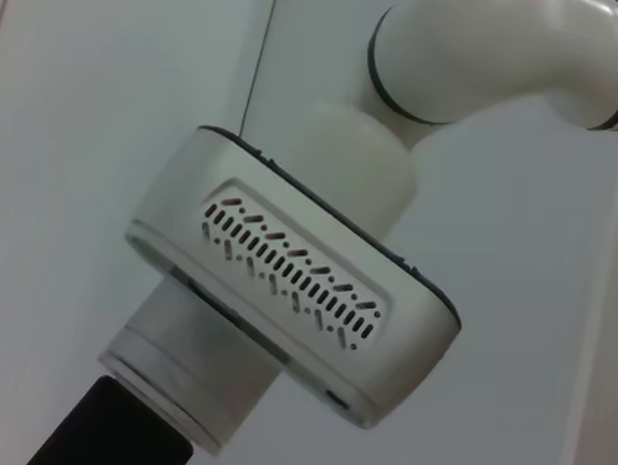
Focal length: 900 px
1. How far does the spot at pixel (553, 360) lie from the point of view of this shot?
813mm
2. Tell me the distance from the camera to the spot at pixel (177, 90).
833mm
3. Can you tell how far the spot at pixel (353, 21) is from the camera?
923mm
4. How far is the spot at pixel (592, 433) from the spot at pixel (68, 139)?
1293mm
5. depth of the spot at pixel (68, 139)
704mm
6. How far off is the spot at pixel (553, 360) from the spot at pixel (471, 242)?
126mm
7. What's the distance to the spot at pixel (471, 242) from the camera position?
851mm
